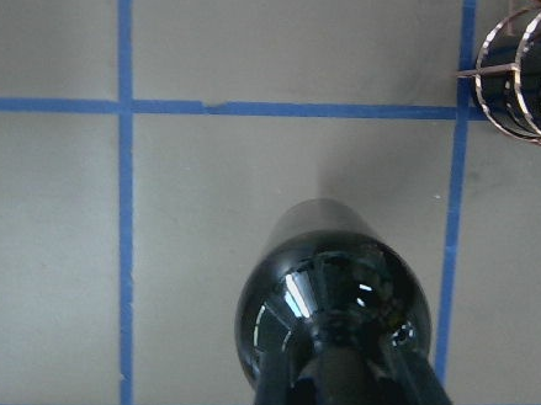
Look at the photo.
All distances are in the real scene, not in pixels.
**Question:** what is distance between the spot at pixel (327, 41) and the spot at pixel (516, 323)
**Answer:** I get 26.2 cm.

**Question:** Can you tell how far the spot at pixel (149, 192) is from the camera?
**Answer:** I'd say 42.3 cm.

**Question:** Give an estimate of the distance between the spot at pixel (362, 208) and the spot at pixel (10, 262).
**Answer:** Close to 26.4 cm.

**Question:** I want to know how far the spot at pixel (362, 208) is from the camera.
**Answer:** I'd estimate 42.3 cm.

